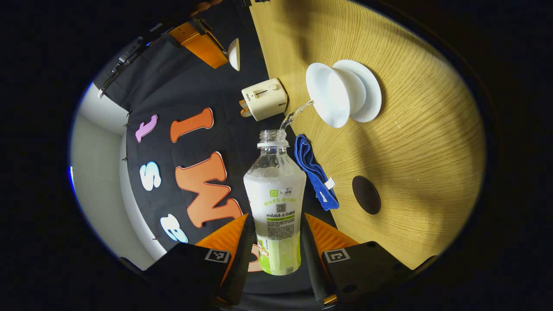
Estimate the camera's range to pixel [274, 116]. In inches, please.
24.3in
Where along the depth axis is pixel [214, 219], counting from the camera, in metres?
0.492m
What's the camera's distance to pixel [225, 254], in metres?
0.061m
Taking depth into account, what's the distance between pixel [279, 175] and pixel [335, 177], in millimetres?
348mm
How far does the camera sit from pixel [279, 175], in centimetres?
10.2cm
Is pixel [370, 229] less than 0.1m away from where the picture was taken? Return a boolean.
false
